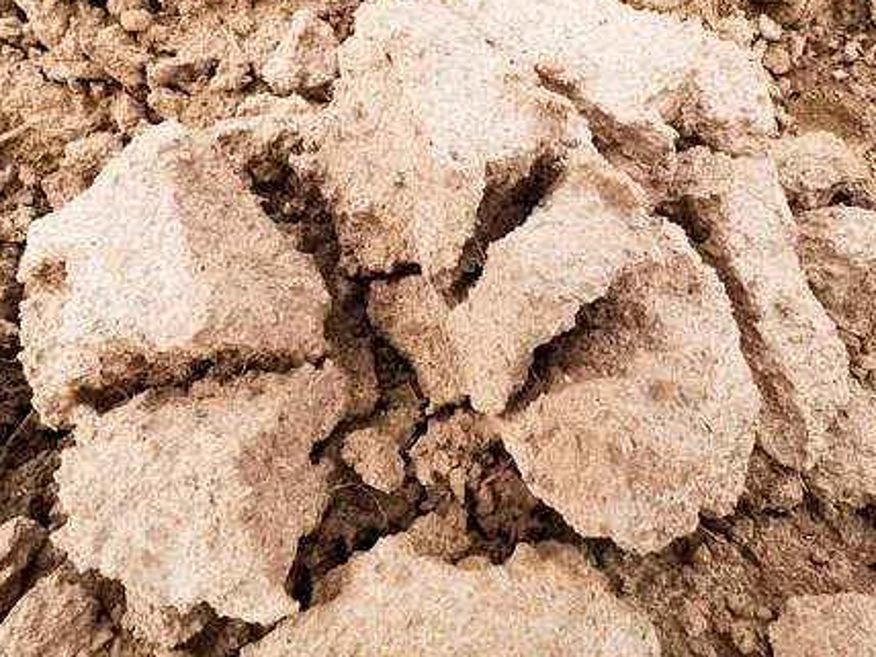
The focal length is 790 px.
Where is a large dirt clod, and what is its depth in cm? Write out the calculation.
Location: (160, 279)
Endpoints: (25, 320), (291, 242)
Span in the image = √((291 - 25)² + (320 - 242)²) = 277 px
Actual span ≈ 8.7 cm
Distance = focal length × actual span / span in the image = 790 × 8.7 / 277 = 24.8 cm
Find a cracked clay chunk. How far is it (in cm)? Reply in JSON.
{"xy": [606, 56], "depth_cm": 27.3}
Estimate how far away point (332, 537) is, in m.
0.26
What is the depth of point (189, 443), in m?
0.24
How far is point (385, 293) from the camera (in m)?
0.28
